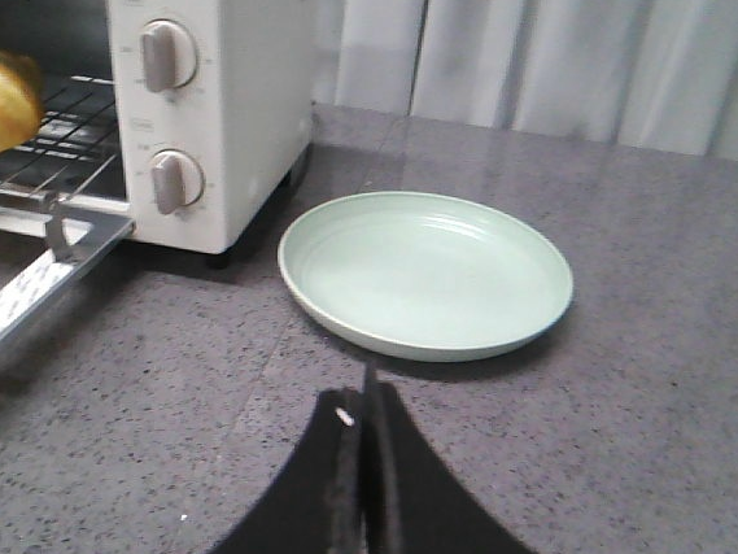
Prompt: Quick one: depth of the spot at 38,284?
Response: 34.9 centimeters

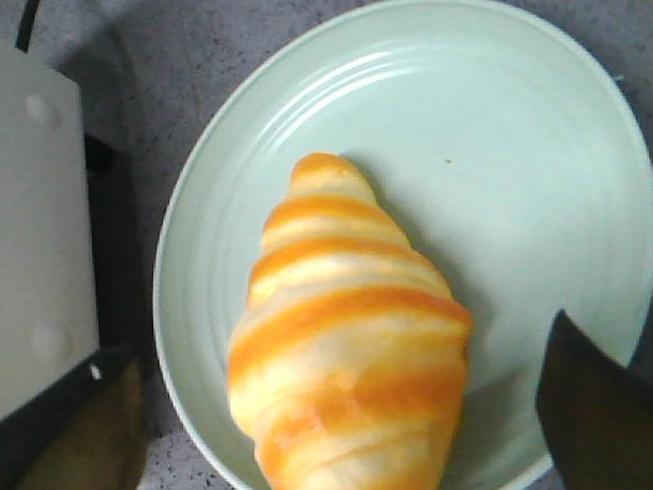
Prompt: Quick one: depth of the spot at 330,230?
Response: 20.3 centimeters

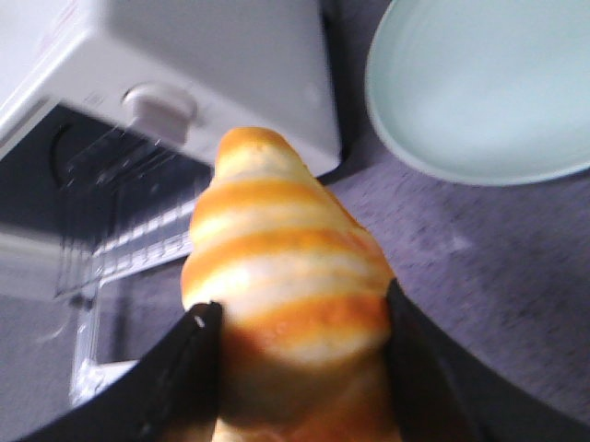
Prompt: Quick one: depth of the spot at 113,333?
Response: 50.3 centimeters

